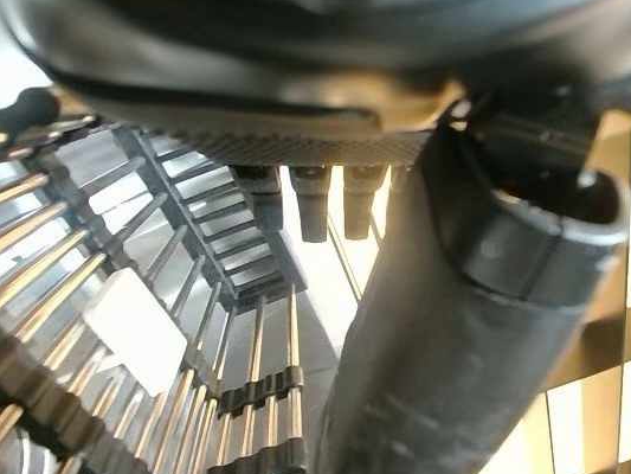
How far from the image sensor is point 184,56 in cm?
5.1

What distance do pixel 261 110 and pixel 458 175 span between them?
32 millimetres

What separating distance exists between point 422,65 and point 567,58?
0.02 meters

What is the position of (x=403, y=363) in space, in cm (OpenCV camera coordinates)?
(1.7, 2.4, 6.5)

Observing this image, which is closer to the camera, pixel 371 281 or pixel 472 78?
pixel 472 78

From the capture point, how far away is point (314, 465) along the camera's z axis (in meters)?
0.09

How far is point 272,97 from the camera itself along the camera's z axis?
0.06m

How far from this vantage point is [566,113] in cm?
5.1

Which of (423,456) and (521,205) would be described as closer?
(521,205)

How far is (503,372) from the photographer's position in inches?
2.29

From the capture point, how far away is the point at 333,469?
0.08m

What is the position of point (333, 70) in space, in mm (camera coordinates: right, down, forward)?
(3, -22, 50)

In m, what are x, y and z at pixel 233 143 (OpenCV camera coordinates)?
(-0.016, -0.018, 0.075)

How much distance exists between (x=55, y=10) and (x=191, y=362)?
0.757 feet

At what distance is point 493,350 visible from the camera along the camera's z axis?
0.186 ft

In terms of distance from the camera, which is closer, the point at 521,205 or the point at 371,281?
the point at 521,205

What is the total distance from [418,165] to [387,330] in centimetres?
3.1

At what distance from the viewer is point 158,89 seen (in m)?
0.06

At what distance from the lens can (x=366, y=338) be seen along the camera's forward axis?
72mm

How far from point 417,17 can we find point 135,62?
37 mm

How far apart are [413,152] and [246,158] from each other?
0.04 metres
